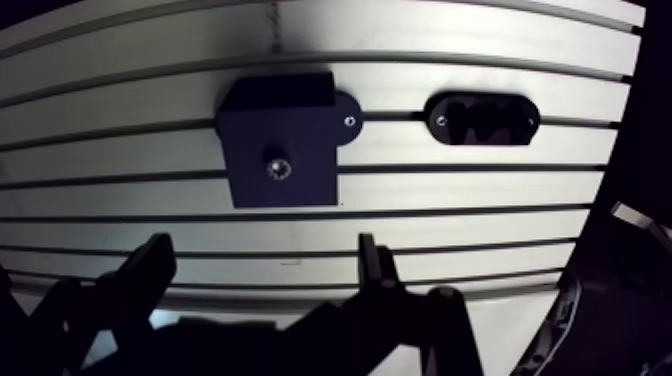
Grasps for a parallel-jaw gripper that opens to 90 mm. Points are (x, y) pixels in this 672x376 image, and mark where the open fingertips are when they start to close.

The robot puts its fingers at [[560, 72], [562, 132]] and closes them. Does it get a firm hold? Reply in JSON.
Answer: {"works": false, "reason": "misses"}

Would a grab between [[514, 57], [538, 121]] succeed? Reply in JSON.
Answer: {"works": false, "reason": "slips"}

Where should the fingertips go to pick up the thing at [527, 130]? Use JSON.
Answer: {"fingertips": [[482, 73], [491, 156]]}

